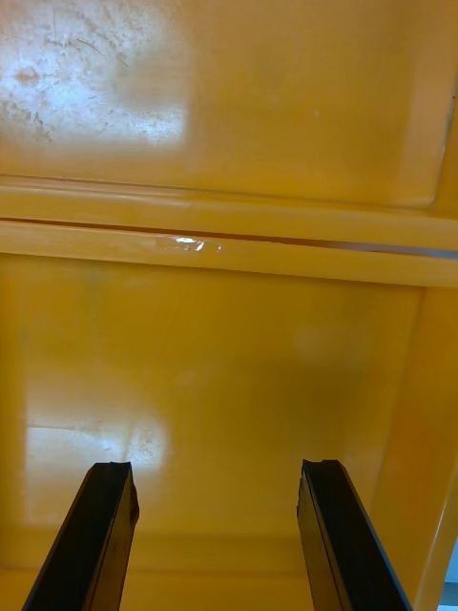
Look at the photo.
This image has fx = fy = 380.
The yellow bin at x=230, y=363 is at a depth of 26.3 centimetres.
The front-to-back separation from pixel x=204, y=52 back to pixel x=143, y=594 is 8.3 centimetres.
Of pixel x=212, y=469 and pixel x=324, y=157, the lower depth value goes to pixel x=324, y=157.
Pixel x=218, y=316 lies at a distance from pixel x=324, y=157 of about 12.2 centimetres.
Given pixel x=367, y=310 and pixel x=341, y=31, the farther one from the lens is pixel x=367, y=310.
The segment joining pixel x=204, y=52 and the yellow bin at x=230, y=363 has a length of 19.4 centimetres.
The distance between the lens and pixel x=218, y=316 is 25.4 centimetres.
